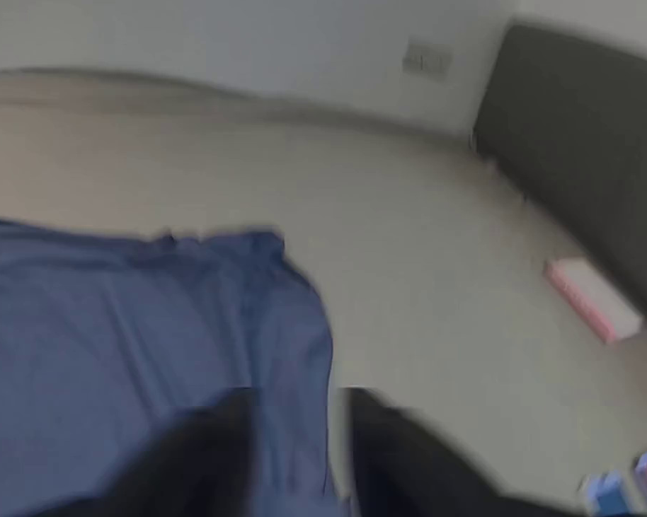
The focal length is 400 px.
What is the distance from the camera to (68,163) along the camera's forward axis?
2.132 ft

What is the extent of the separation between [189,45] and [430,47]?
0.826 meters

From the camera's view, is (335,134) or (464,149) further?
(464,149)

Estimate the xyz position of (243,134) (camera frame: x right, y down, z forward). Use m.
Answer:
(-0.195, -0.301, 0.936)

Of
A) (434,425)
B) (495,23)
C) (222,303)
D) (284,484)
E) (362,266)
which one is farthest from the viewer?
(495,23)

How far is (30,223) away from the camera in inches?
19.27

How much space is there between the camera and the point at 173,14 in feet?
3.495

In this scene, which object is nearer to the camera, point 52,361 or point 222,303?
point 52,361

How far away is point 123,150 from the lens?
732mm

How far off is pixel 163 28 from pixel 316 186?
32.56 inches

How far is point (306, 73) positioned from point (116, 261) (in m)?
1.022

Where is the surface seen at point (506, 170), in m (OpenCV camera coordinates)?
(0.591, -0.271, 1.192)

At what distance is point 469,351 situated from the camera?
19.94 inches

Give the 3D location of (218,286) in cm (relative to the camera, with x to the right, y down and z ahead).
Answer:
(-12.8, 3.5, 48.3)

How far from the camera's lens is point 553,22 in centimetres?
101.0

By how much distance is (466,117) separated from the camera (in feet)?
4.681

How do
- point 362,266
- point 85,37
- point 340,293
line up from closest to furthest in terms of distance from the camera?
point 340,293, point 362,266, point 85,37

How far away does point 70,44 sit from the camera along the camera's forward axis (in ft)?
3.434

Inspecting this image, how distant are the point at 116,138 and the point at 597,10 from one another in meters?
1.316

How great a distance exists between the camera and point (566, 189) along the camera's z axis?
0.931 m

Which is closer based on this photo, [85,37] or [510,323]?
[510,323]

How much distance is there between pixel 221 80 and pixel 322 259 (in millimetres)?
930

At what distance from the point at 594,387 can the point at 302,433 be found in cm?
43.5
